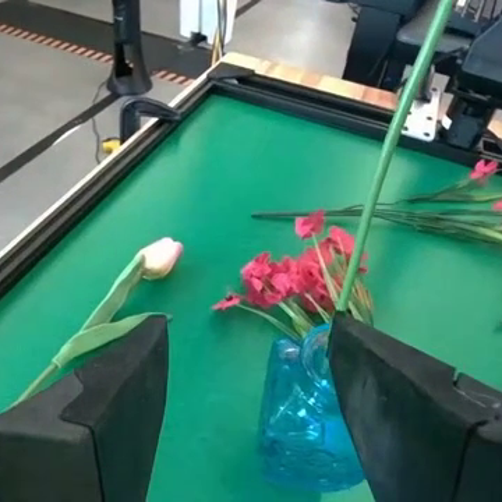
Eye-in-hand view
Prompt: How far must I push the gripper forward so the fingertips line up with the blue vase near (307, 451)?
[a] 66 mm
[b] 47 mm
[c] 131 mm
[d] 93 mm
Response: d

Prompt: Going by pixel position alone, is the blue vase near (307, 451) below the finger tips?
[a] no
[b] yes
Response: b

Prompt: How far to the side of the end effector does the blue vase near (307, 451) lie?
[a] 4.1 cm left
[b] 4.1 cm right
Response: b

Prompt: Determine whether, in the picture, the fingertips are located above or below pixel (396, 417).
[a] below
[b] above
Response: b

